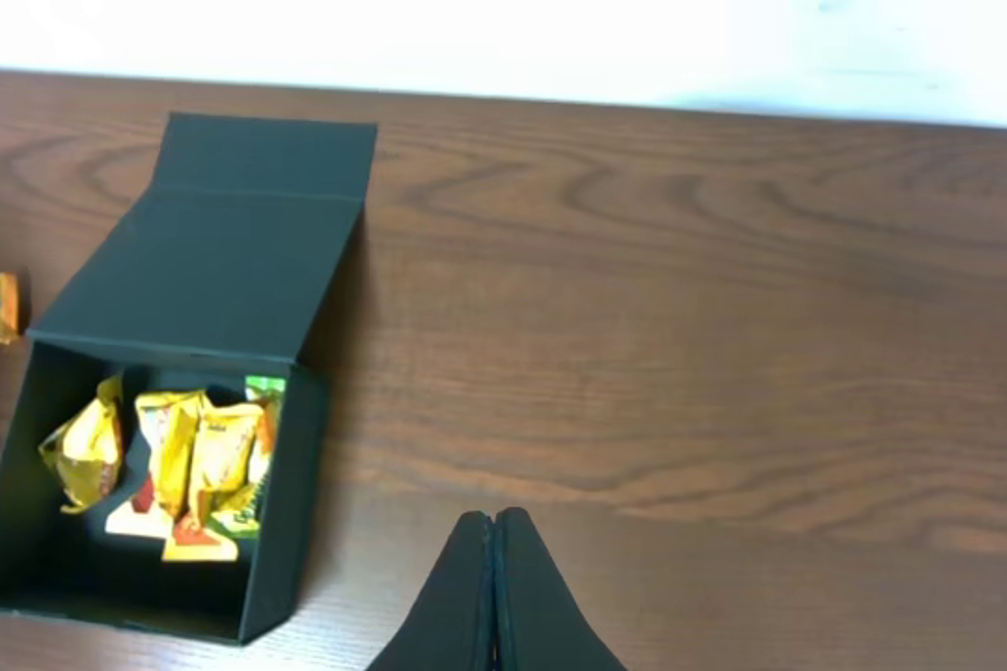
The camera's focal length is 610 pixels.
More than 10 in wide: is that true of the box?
Nope
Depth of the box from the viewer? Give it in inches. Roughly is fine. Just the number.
18
